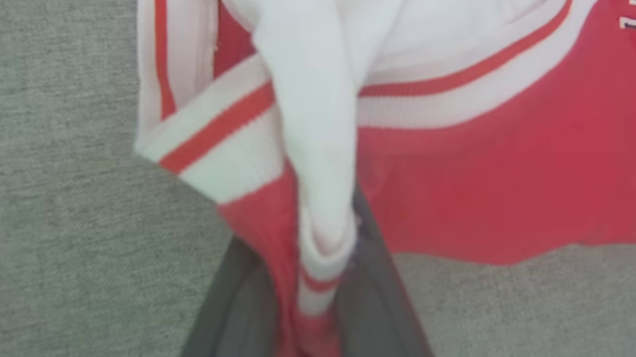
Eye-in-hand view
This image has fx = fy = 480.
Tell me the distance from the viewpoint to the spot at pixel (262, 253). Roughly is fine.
Roughly 8 cm
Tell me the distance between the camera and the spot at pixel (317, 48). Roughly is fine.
Roughly 7 cm
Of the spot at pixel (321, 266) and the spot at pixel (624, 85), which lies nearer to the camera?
The spot at pixel (321, 266)
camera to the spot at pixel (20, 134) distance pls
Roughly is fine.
Roughly 13 cm
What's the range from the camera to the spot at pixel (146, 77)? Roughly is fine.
Roughly 14 cm
